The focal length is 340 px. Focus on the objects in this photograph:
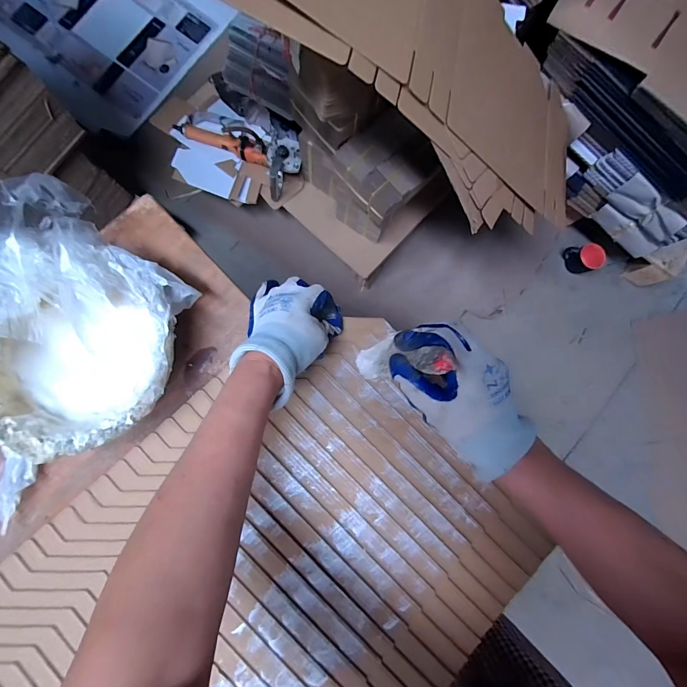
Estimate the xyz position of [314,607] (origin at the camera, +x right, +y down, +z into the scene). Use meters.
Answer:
(-0.030, 0.273, 0.346)

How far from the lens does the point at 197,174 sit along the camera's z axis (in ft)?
3.309

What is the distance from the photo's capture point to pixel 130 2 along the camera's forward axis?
122.3cm

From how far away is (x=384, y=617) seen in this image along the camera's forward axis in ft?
1.170

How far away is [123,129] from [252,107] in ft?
1.754

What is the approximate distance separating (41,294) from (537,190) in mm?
928

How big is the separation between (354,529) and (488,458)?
175 mm

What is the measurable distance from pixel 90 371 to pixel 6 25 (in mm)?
1646

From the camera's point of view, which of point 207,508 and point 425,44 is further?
point 425,44

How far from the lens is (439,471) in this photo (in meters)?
0.389

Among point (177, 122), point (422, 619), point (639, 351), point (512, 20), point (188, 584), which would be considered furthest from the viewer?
point (639, 351)

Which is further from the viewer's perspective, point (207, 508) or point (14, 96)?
point (14, 96)

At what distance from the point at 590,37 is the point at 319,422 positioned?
1.066 m

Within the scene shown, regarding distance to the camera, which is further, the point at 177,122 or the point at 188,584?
the point at 177,122

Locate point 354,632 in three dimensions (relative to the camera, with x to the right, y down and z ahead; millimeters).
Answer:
(12, 300, 348)

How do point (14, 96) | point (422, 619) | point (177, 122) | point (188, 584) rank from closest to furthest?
point (188, 584) → point (422, 619) → point (14, 96) → point (177, 122)

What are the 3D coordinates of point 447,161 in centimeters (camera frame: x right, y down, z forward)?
(18.7, -32.9, 60.7)

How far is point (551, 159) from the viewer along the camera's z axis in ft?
2.700

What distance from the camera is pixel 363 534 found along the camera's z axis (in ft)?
1.203

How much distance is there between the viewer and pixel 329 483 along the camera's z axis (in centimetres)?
37.0

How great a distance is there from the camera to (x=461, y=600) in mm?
371

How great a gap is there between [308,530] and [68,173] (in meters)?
0.956

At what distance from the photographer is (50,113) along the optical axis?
2.265 ft
